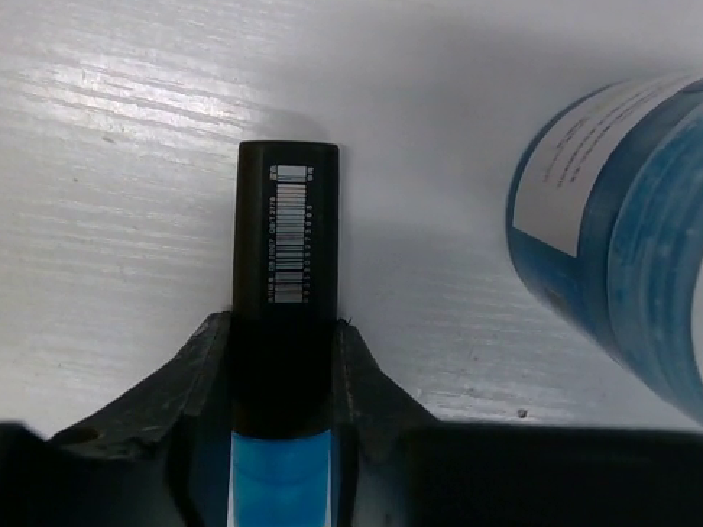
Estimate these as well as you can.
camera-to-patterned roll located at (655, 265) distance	0.090 meters.
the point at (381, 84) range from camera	0.141 meters.
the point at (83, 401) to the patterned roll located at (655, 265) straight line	0.143 meters.
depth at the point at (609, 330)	0.108 meters.
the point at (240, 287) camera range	0.137 meters.
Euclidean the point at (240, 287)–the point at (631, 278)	0.084 meters.
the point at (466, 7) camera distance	0.139 meters.
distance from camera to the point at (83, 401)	0.154 meters.
